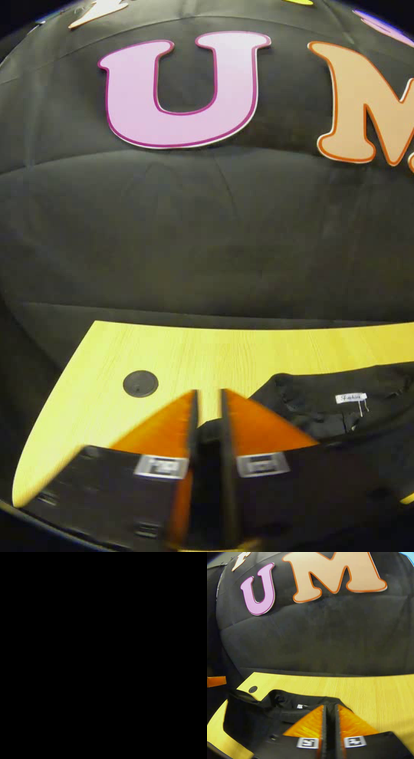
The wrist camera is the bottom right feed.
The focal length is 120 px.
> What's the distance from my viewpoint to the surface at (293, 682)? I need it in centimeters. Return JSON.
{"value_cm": 47.4}
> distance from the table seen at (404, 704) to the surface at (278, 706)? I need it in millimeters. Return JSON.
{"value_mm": 394}
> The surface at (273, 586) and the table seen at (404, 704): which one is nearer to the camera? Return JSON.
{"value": "table seen at (404, 704)"}
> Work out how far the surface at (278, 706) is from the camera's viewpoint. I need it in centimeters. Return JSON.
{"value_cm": 34.5}
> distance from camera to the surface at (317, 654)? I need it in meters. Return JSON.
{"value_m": 0.504}
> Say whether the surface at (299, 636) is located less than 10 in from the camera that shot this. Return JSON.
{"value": false}
